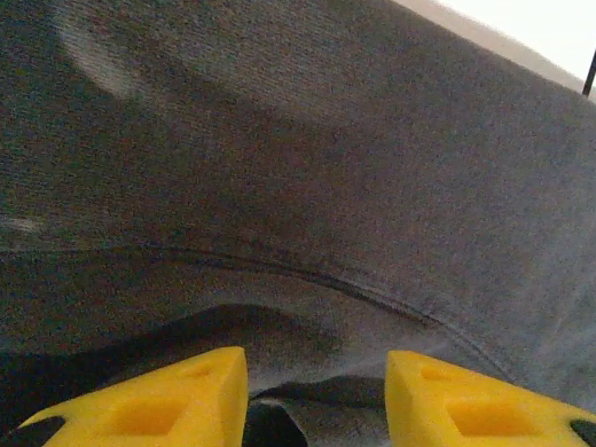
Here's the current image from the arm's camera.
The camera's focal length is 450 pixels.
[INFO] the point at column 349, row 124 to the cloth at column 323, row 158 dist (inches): 0.4
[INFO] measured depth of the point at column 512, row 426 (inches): 2.7
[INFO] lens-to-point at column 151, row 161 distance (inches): 3.9
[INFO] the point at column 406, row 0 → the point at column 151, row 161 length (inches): 3.8
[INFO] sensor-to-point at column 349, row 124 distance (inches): 4.5
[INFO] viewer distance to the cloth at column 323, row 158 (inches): 4.5
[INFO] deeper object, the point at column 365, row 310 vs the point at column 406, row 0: point at column 406, row 0
